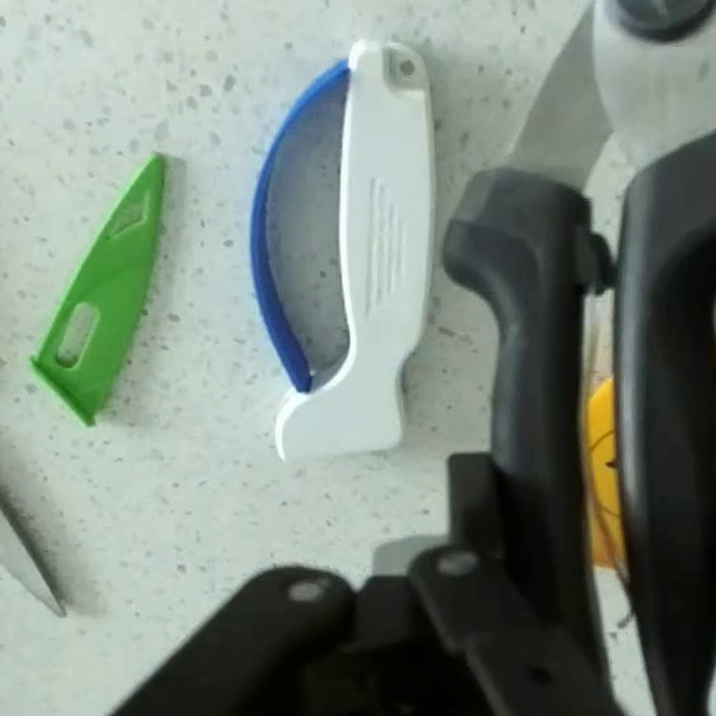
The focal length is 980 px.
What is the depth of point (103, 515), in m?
0.383
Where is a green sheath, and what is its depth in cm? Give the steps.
Location: (103, 300)
Endpoints: (79, 267), (147, 301)
Apparent size = √((147 − 79)² + (301 − 267)²) = 76 px
Physical size ≈ 2.5 cm
Depth = focal length × physical size / apparent size = 980 × 2.5 / 76 = 32.2 cm
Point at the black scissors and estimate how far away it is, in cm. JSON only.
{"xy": [680, 328], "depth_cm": 15.0}
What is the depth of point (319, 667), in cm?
11.1
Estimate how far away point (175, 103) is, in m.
0.310
